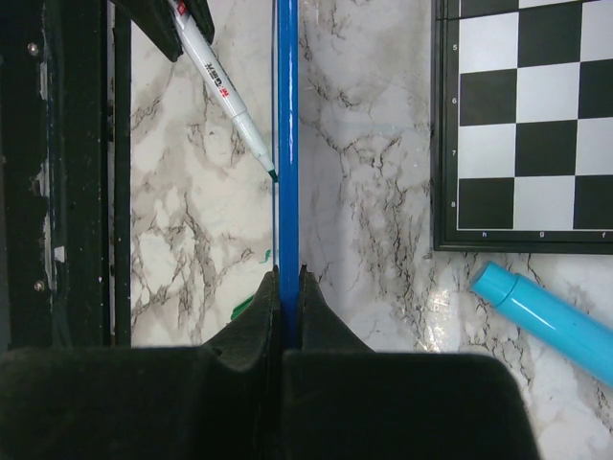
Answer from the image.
i need the depth for the spot at pixel (x=61, y=75)
Answer:
36.7 centimetres
in the picture how much farther away the spot at pixel (x=397, y=321) is than the spot at pixel (x=295, y=48)
Answer:
19.6 centimetres
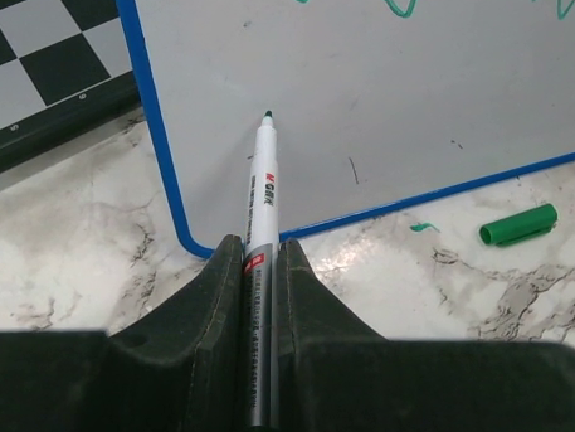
i need the depth for the spot at pixel (x=529, y=101)
Answer:
25.2 centimetres
in the picture how much farther away the spot at pixel (x=49, y=96) is than the spot at pixel (x=159, y=76)
Answer:
6.1 centimetres
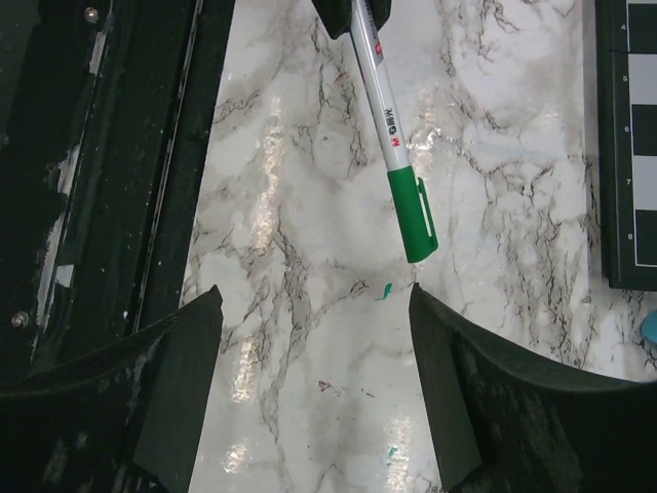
i need the depth for the spot at pixel (x=292, y=328)
Answer:
27.6 centimetres
